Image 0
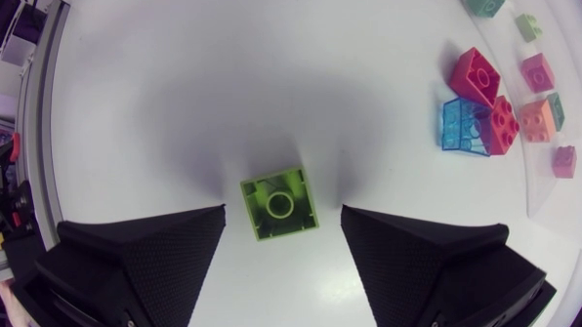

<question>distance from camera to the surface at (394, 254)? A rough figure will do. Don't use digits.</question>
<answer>six centimetres</answer>
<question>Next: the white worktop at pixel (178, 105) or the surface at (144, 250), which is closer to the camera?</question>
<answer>the surface at (144, 250)</answer>
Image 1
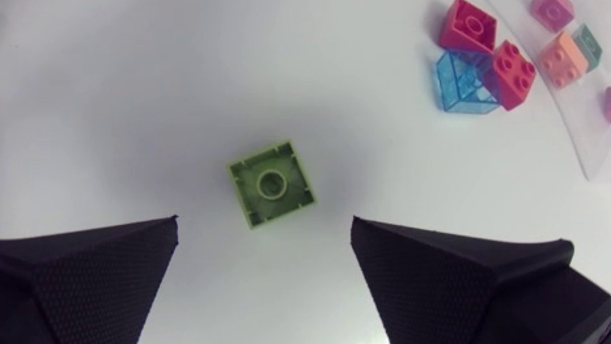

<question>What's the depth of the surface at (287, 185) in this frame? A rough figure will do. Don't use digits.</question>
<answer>thirteen centimetres</answer>
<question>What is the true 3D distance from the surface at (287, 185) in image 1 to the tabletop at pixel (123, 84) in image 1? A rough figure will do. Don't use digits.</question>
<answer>twelve centimetres</answer>
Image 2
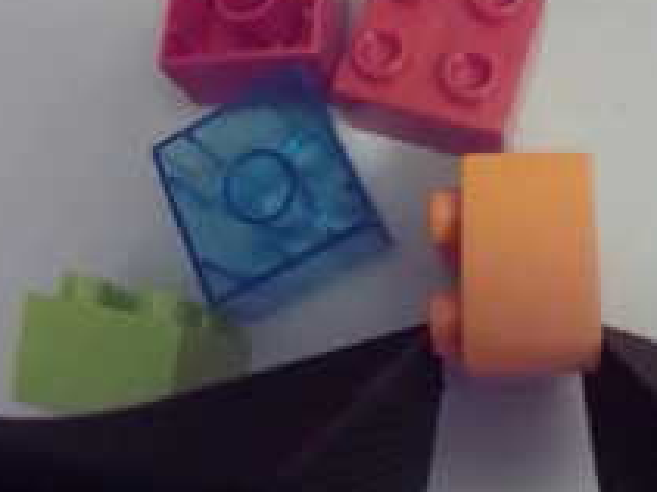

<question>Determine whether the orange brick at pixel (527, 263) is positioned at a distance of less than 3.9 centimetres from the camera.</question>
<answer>no</answer>
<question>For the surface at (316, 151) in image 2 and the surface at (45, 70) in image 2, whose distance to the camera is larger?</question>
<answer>the surface at (45, 70) in image 2</answer>
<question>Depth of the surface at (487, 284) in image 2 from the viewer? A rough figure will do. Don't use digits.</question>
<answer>ten centimetres</answer>
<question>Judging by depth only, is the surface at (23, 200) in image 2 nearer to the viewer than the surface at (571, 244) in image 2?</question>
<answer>no</answer>
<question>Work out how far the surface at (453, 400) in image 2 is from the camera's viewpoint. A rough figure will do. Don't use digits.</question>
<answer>thirteen centimetres</answer>
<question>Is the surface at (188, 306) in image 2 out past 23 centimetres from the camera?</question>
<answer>no</answer>
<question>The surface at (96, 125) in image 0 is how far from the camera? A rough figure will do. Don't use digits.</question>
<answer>thirteen centimetres</answer>
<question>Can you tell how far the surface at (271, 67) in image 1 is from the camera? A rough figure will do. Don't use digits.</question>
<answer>sixteen centimetres</answer>
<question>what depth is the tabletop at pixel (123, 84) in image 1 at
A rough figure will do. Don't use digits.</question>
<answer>sixteen centimetres</answer>
